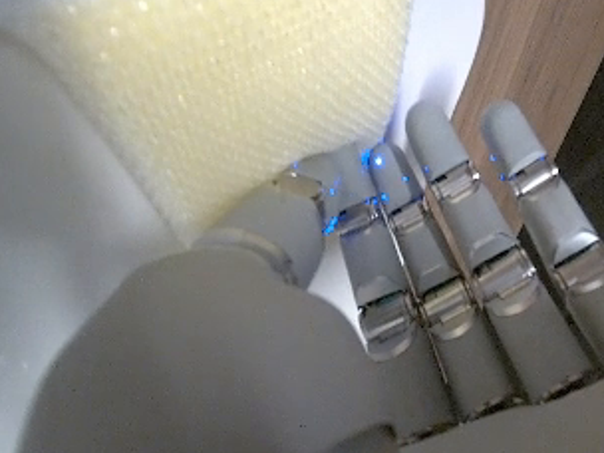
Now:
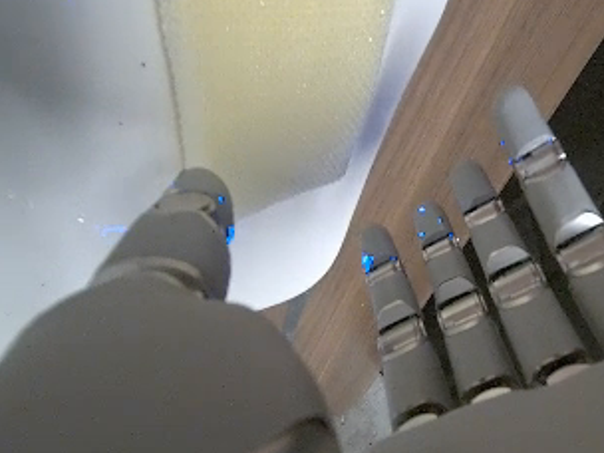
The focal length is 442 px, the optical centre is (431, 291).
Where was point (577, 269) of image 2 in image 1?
on the gripper
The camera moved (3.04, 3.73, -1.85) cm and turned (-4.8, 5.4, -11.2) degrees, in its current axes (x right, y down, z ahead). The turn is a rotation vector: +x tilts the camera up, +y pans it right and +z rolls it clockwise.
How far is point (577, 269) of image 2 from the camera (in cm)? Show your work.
Same point in image 1: it moves with the camera, so can't triangulate
Depth by eye ≈ 10.3 cm
